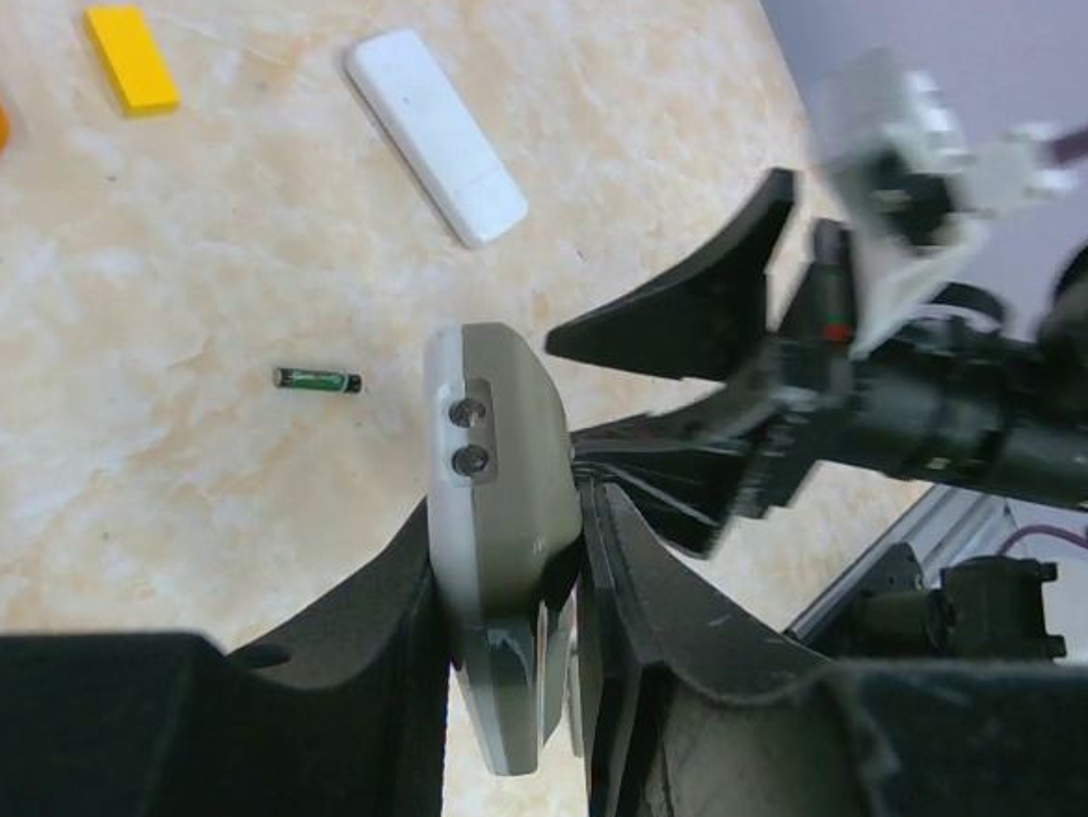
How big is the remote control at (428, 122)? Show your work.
Actual span ≈ 13.3 cm
Opposite edges: (374, 40), (503, 234)
Span in the image = sqrt((503 - 374)^2 + (234 - 40)^2) = 233 px
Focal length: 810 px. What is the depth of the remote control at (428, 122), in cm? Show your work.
Depth = focal length * actual span / span in the image = 810 * 13.3 / 233 = 46.2 cm
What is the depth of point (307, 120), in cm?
44.2
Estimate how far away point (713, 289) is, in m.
0.311
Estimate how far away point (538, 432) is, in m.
0.116
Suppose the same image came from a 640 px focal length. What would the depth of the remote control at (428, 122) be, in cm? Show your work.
Depth = focal length * actual span / span in the image = 640 * 13.3 / 233 = 36.5 cm
